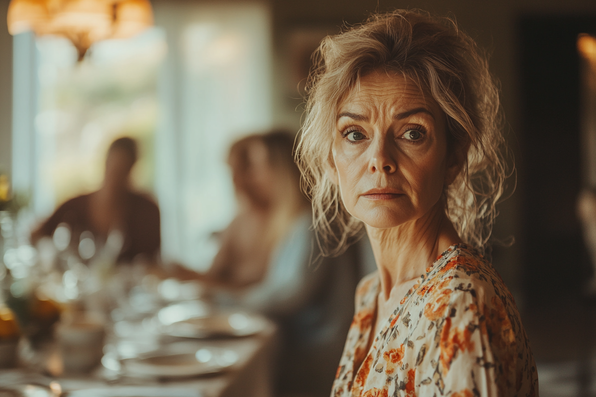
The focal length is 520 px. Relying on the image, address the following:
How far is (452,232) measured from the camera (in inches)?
25.8

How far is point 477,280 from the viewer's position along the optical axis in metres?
0.51

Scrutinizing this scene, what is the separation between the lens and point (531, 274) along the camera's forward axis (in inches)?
146

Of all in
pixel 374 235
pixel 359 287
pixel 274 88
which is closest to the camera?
pixel 374 235

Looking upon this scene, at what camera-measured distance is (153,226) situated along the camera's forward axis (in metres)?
3.74

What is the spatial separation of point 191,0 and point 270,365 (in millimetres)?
2846

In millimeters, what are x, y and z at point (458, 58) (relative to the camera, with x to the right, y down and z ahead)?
(192, -167, 625)

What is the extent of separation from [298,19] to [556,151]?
80.3 inches

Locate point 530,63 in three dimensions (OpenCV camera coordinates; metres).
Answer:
(1.60, -0.93, 3.60)

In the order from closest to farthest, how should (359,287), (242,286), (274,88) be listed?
(359,287)
(242,286)
(274,88)

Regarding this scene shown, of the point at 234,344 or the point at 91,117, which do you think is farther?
the point at 91,117

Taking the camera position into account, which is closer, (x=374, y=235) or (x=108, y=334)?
(x=374, y=235)

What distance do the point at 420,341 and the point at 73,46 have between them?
1.93 m

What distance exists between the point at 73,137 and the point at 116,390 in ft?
10.0

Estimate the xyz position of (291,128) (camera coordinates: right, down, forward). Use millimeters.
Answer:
(-47, -490, 3654)

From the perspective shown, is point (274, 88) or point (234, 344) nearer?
point (234, 344)

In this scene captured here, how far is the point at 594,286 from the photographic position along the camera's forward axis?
127 inches

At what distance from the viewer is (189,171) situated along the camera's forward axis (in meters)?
3.74

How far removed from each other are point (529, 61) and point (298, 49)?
160 centimetres

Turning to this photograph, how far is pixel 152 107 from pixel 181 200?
0.69 metres

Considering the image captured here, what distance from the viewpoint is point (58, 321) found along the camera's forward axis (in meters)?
1.59

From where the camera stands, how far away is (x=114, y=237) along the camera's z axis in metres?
3.49

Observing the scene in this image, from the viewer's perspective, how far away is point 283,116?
3669 mm
